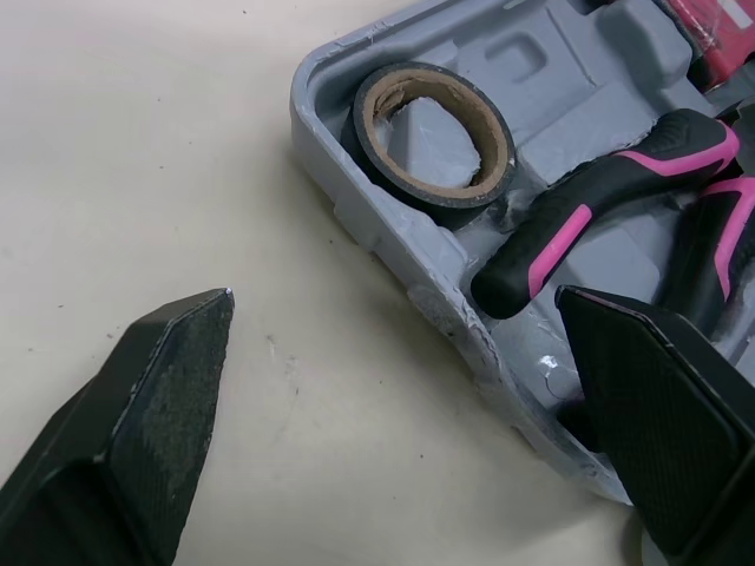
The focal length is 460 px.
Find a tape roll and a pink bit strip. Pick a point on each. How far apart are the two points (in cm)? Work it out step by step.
Tape roll: pixel (392, 87), depth ≈ 10.9 cm
Pink bit strip: pixel (557, 248), depth ≈ 10.5 cm
Offset in the image plane ≈ 5.4 cm
Depth offset = 10.9 - 10.5 = 0.4 cm
Distance = √(offset in the image plane² + depth offset²) = √(5.4² + 0.4²) = 5.4 cm
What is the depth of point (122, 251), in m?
0.104
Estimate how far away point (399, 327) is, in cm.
11.4
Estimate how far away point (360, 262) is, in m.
0.117
